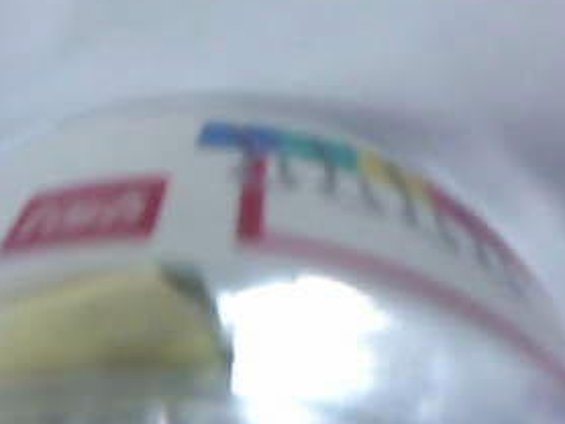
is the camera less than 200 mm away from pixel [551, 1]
Yes
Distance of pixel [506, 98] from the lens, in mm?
Pixel [506, 98] sits about 113 mm away.
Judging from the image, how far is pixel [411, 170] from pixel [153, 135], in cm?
Straight line: 3.2 cm.
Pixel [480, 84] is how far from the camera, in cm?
Its depth is about 11.2 cm.
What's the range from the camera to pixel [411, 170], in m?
Roughly 0.116 m from the viewpoint.
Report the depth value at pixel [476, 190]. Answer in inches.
Roughly 4.6 in from the viewpoint.
